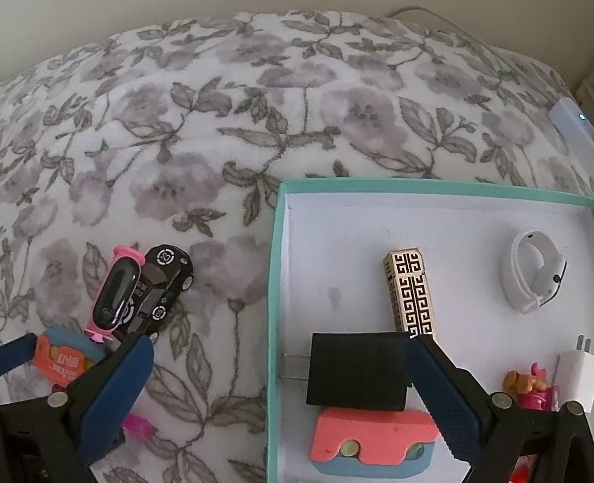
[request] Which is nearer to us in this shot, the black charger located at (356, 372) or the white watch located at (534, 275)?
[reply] the black charger
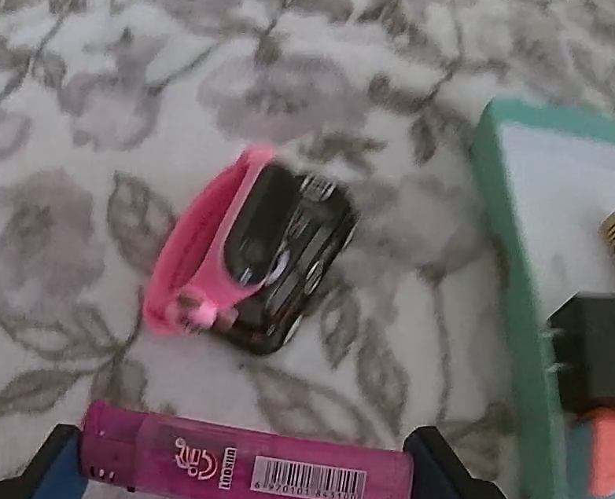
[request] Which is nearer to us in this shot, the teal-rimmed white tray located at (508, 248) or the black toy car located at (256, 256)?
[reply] the black toy car
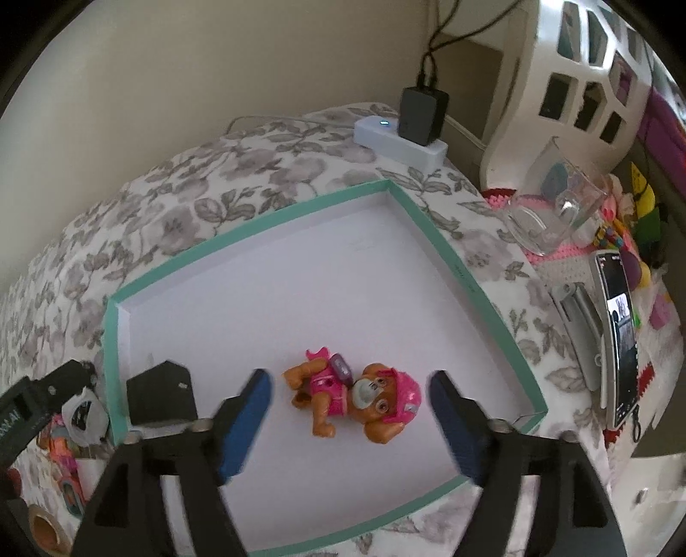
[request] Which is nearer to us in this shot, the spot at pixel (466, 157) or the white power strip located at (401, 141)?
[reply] the white power strip located at (401, 141)
